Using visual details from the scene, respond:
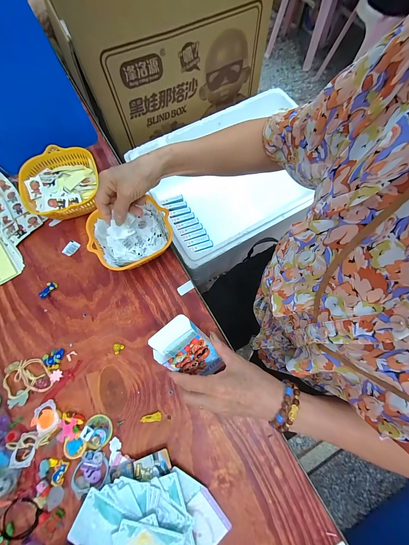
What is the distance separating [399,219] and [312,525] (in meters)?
0.43

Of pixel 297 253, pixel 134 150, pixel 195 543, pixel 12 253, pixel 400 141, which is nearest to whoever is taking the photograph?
pixel 400 141

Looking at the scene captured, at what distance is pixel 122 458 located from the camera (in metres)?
0.32

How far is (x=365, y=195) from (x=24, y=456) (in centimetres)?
54.2

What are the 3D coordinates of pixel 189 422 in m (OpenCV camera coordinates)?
(-0.025, 0.246, 0.340)

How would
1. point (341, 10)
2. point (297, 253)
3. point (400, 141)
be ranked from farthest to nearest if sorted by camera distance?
point (341, 10)
point (297, 253)
point (400, 141)

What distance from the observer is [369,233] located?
0.566 ft

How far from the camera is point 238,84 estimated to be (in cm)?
67.5

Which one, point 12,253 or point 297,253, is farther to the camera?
point 12,253

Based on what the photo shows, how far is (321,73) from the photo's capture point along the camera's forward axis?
1460 mm

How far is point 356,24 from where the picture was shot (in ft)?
4.06

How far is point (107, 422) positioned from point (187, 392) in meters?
0.16

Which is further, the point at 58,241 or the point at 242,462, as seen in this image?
the point at 58,241

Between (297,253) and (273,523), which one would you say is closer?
(297,253)

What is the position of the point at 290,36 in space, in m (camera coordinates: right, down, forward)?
(0.693, -1.890, 1.664)

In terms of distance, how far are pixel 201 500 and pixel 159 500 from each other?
0.203 ft

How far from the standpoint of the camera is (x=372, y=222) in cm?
17.0

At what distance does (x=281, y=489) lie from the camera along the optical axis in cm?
31.3

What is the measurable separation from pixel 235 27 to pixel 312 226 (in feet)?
2.29

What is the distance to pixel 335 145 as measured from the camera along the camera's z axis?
0.22m

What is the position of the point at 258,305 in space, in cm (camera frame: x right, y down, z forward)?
(11.0, 6.7, 42.5)

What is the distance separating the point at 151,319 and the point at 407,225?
361 mm

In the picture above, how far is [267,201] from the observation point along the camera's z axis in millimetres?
787
